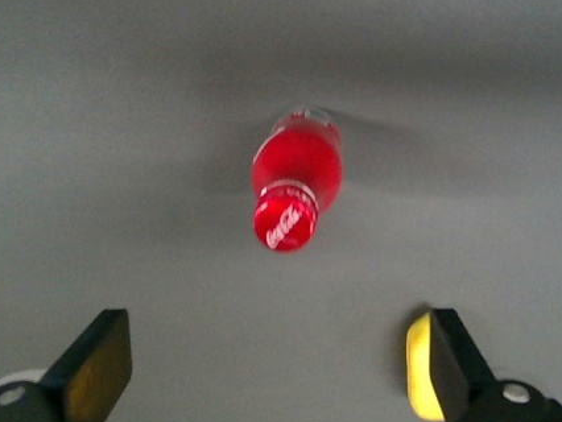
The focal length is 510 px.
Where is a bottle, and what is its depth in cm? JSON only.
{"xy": [297, 173], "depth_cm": 24.9}
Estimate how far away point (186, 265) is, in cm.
41.2
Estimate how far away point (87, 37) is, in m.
0.38
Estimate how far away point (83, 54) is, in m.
0.38
